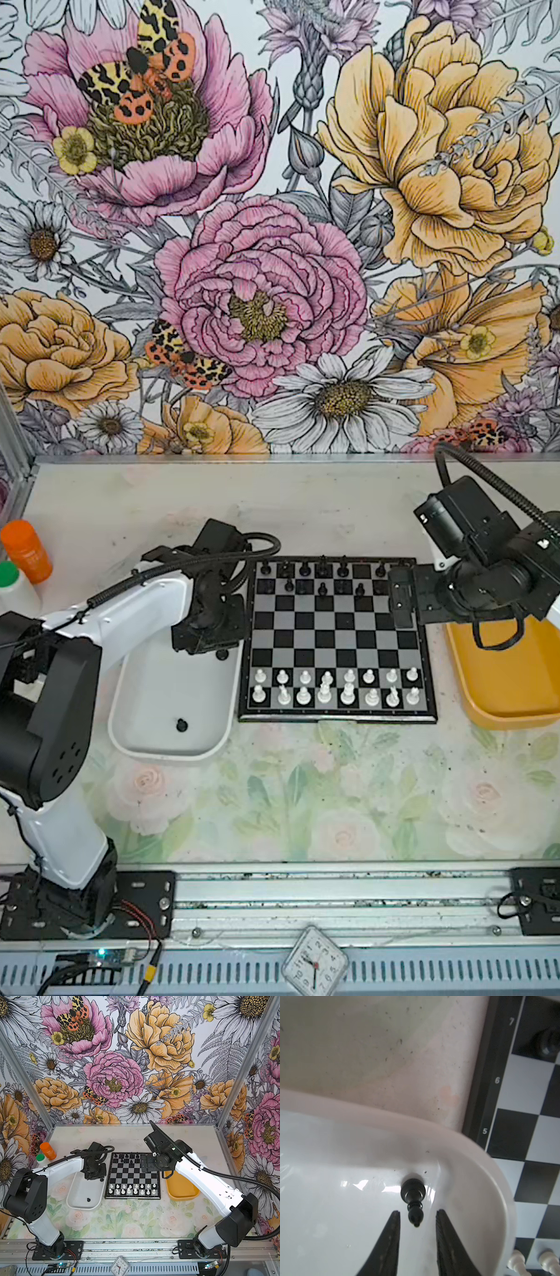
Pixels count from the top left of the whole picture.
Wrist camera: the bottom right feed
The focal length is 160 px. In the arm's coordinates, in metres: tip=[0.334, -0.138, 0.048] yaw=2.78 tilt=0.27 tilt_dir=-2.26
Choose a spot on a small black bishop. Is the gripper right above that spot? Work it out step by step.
Small black bishop: at (413, 1192)
Going straight down, the gripper lands at: (417, 1215)
Error right in the image ~ -0.001 m
Error up in the image ~ 0.004 m
Image right, in the arm's axes = (cos(yaw), sin(yaw)) = (cos(2.78), sin(2.78)) = (-0.935, 0.354)
Image up, in the arm's axes = (-sin(yaw), cos(yaw)) = (-0.354, -0.935)
Move = error right * image right + error up * image up = -0.001 * (-0.935, 0.354) + 0.004 * (-0.354, -0.935) = (0.000, -0.004) m
Target = tip + move = (0.334, -0.138) + (0.000, -0.004) = (0.334, -0.142) m
Length of the move = sqrt(0.000**2 + (-0.004)**2) = 0.004 m
Lined up (within 0.02 m)? 0.004 < 0.02, so yes
